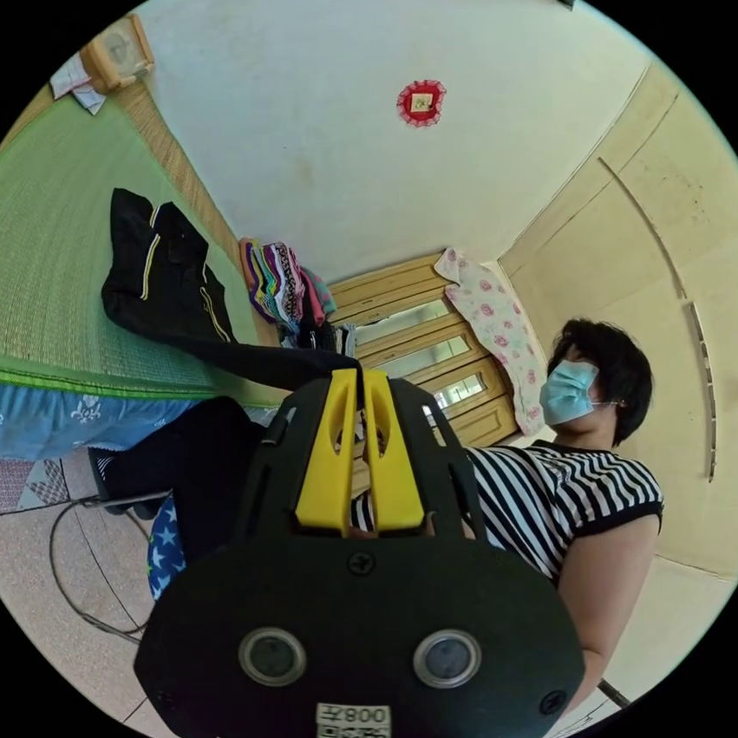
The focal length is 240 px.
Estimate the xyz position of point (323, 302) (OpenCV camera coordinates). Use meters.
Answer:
(-0.292, -0.430, 1.523)

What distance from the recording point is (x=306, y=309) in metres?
1.45

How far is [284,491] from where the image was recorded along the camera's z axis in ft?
0.21

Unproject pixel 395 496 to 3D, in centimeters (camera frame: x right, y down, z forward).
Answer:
(0.8, 3.7, 6.6)

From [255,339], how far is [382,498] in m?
1.02

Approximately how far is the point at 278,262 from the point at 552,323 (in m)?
2.62

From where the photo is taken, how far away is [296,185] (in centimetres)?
91.5

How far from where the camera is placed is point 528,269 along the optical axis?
2.26 metres

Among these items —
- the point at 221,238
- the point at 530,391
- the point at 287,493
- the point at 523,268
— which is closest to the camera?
the point at 287,493

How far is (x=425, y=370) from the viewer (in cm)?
185.6

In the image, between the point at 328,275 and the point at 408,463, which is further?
the point at 328,275

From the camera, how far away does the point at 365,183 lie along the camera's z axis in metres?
1.06

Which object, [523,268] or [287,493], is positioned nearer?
[287,493]

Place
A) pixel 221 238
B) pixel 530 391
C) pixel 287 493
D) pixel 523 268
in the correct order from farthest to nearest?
pixel 523 268 > pixel 530 391 > pixel 221 238 > pixel 287 493

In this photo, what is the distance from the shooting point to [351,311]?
186.0 cm

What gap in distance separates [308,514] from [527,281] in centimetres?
307.7

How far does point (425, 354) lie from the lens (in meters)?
1.88

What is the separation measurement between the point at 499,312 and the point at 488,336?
28.5 centimetres

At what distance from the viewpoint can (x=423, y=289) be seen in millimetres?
1932

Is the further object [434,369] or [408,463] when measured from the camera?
[434,369]

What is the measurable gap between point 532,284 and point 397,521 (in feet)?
9.94

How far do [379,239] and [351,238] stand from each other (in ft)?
0.77

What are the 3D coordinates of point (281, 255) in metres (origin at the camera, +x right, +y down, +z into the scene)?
(-0.433, -0.573, 1.108)
